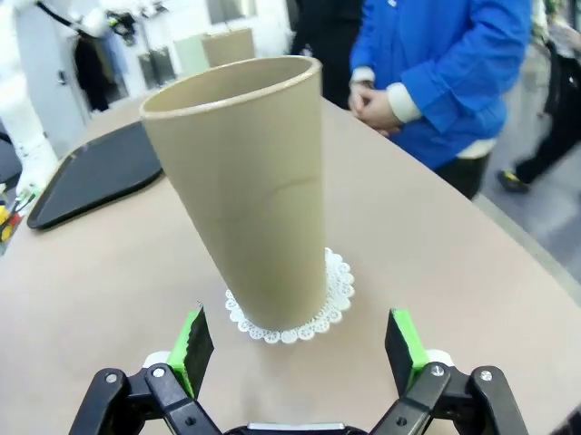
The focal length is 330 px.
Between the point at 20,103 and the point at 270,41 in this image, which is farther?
the point at 270,41

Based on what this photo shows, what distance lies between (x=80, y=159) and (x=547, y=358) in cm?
76.7

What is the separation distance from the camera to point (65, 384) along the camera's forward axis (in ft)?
0.642

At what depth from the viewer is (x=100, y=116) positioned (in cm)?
87.9

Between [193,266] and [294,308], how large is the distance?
122mm

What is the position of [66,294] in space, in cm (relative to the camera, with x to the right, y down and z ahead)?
(-22.9, 6.8, 27.4)

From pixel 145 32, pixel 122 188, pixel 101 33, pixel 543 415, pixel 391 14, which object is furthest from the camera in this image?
pixel 145 32

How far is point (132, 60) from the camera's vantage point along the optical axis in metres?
3.374

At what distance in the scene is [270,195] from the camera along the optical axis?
0.446ft

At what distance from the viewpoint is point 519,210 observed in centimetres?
160.7

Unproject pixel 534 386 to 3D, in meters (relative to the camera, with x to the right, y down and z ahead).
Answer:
(0.147, 0.097, 0.144)

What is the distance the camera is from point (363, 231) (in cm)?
27.8

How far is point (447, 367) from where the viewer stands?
88 millimetres

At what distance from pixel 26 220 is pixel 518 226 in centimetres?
200.4

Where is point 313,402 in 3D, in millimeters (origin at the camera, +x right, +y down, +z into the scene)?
(12, 102, 173)

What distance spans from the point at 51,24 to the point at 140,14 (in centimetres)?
349.6

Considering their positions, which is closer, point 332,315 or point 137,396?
point 137,396

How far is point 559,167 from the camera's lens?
1.872 metres

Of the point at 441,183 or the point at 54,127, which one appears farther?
the point at 54,127

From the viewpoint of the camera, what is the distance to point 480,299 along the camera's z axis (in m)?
0.202

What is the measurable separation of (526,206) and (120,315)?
6.845 feet

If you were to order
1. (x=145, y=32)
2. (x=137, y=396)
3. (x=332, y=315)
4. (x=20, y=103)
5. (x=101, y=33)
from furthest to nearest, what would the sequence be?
(x=145, y=32) → (x=101, y=33) → (x=20, y=103) → (x=332, y=315) → (x=137, y=396)

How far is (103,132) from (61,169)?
7.98 inches
